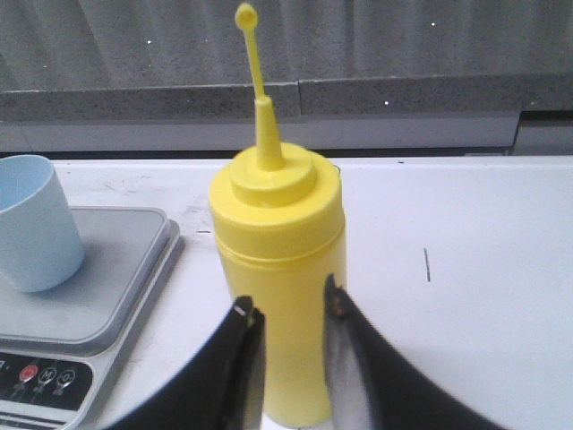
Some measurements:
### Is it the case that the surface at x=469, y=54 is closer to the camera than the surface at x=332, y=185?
no

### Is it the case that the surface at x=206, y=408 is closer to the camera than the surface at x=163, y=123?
yes

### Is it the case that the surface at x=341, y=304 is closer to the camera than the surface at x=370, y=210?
yes

